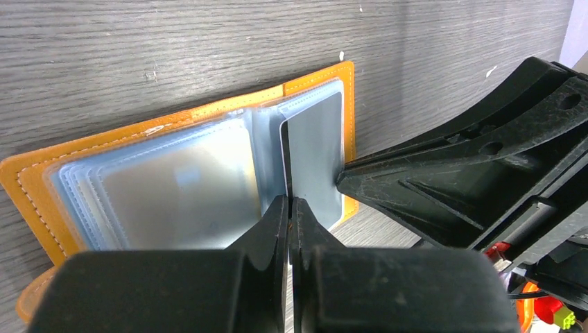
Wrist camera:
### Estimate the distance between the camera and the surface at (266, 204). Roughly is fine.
~0.15 metres.

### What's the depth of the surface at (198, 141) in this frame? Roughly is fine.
~0.12 metres.

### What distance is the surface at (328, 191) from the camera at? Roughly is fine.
~0.18 metres.

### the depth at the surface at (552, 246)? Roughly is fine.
~0.14 metres.

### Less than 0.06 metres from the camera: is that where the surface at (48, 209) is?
No.

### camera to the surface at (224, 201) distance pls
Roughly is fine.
~0.13 metres.

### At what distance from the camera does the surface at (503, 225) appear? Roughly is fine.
~0.15 metres.

